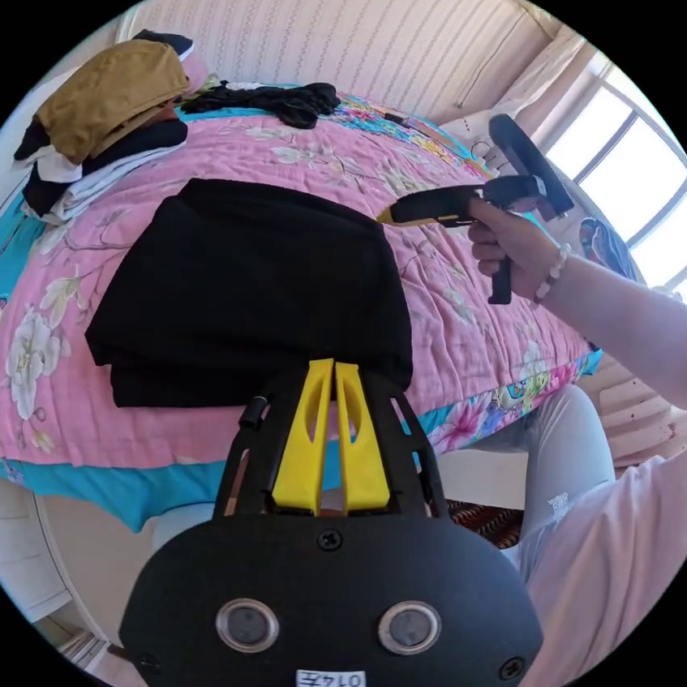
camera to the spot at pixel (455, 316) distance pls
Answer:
The depth is 324 mm.
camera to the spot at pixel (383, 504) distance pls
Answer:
The depth is 57 mm.
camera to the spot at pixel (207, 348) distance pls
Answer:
The depth is 184 mm.
